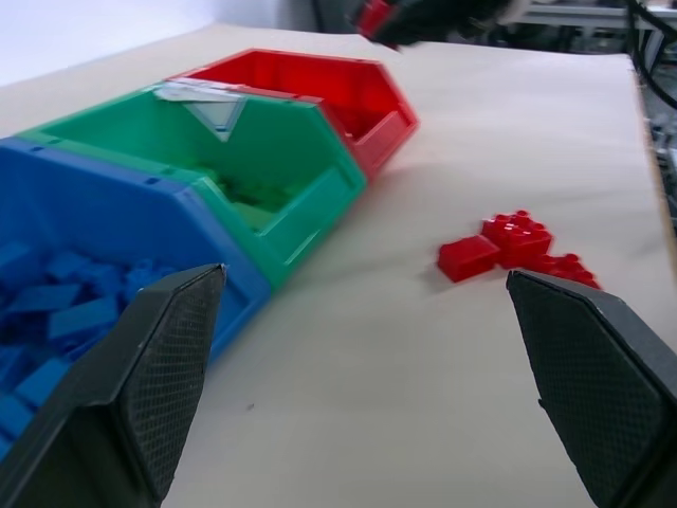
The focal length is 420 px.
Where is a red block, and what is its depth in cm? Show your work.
Location: (467, 258)
Edges: (440, 267), (496, 247)
Span in the image = √((496 - 440)² + (267 - 247)²) = 59 px
Real span ≈ 3.5 cm
Distance from the camera = focal length · real span / span in the image = 420 · 3.5 / 59 = 24.9 cm
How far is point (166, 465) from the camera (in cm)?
6.9
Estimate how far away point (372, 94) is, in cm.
35.2
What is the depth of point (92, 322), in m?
0.199
